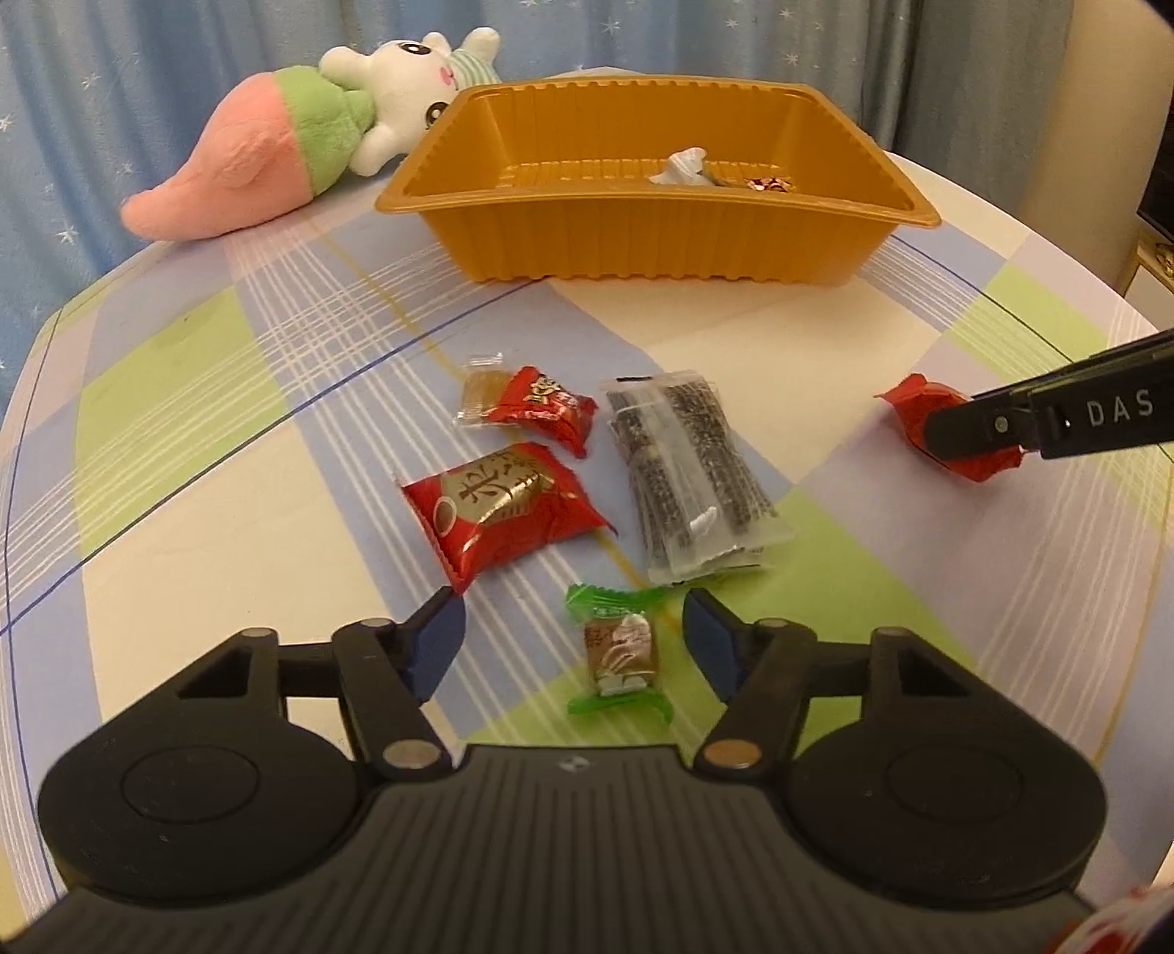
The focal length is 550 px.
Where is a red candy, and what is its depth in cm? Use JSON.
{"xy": [511, 501], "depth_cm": 16.9}
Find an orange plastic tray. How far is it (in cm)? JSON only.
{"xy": [556, 200], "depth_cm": 22.3}
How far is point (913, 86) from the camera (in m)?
0.882
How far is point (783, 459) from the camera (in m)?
0.205
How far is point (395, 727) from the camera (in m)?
0.065
